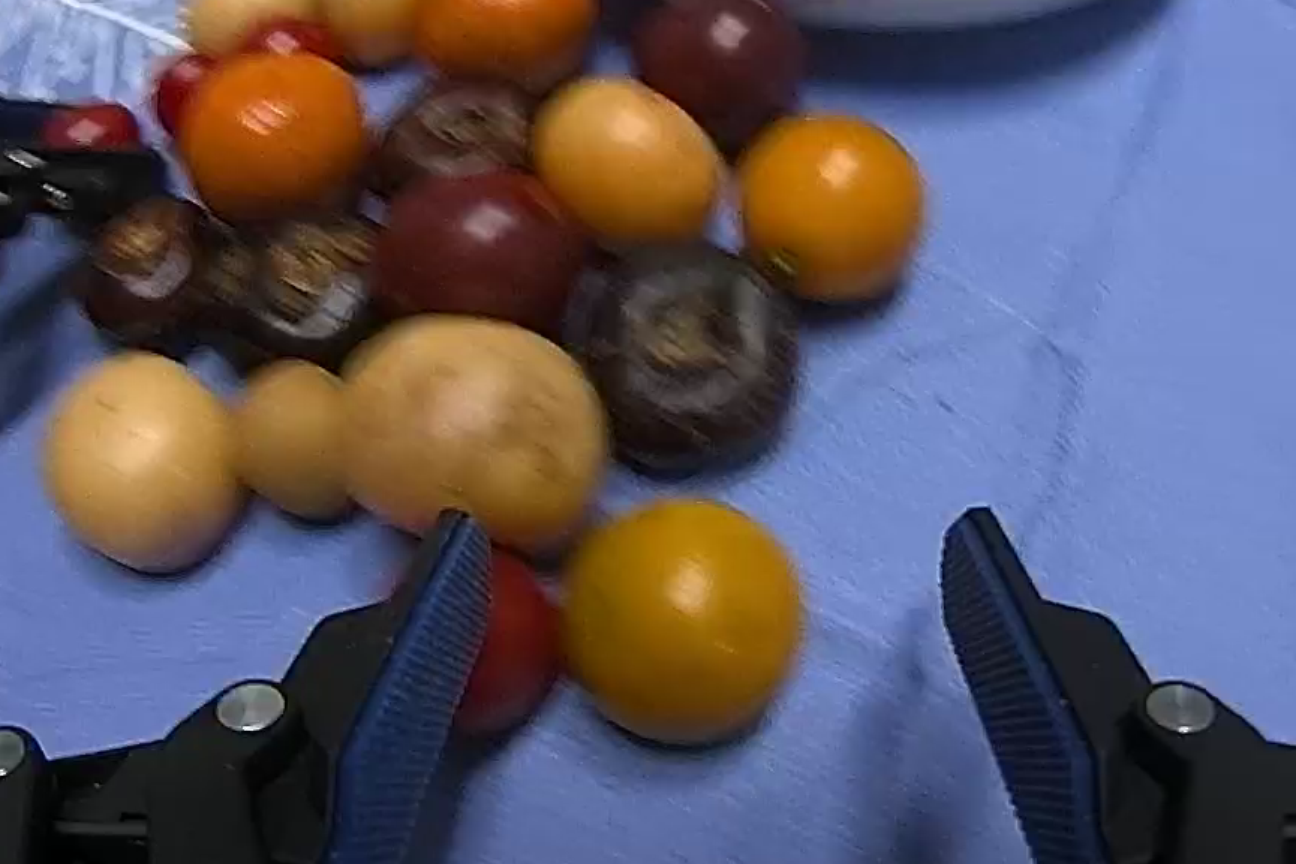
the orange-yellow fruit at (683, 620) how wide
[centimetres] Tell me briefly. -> The width of the orange-yellow fruit at (683, 620) is 3.6 centimetres.
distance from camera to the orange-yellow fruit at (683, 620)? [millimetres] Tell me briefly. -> Relative to the camera, the orange-yellow fruit at (683, 620) sits at a depth of 122 millimetres.
